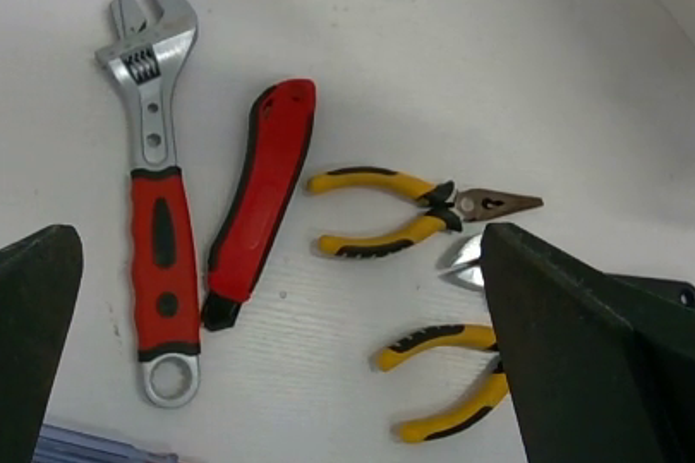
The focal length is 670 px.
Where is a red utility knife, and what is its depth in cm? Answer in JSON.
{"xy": [284, 112], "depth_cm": 40.7}
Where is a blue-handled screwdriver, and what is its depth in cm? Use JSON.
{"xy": [66, 450], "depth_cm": 33.5}
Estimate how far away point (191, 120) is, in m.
0.413
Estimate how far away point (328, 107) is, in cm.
43.8
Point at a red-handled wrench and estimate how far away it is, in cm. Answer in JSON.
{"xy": [146, 59], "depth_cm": 40.5}
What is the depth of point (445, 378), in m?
0.403
